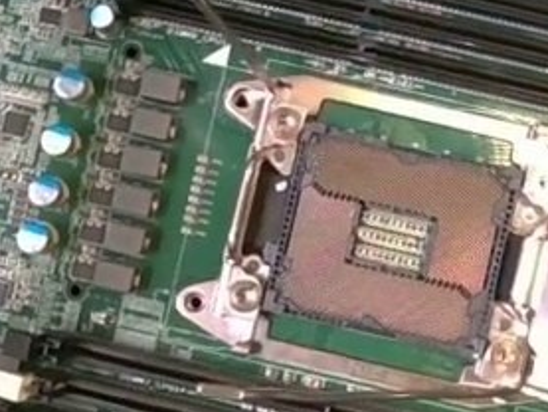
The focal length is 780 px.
Q: Depth to the spot at 70,306, please.
[A] 14 inches [B] 23 inches [C] 8 inches [D] 38 inches
A: C
Q: Work out how far the spot at 307,399 is from the camera's viewpoint.
[A] 14 inches [B] 8 inches [C] 40 inches [D] 23 inches
A: B
Q: Quick sanity check: the open square chip socket at 392,234 more than 12 inches out from the camera?
[A] No [B] Yes
A: A
Q: distance the spot at 238,411 and the spot at 343,163
[A] 4 inches [B] 2 inches [C] 3 inches [D] 1 inch
A: C
Q: Could you work out the distance between the open square chip socket at 392,234 and the spot at 101,125?
[A] 2 inches [B] 3 inches
A: B
Q: How far is the spot at 101,125 from me, looking through this camera?
[A] 4 inches [B] 18 inches [C] 2 inches [D] 8 inches
A: D
Q: Estimate how far from the lens the spot at 238,411 is.
[A] 4 inches [B] 8 inches [C] 18 inches [D] 2 inches
A: B
Q: The spot at 307,399 to the spot at 70,306, how far?
[A] 5 inches [B] 3 inches
A: B
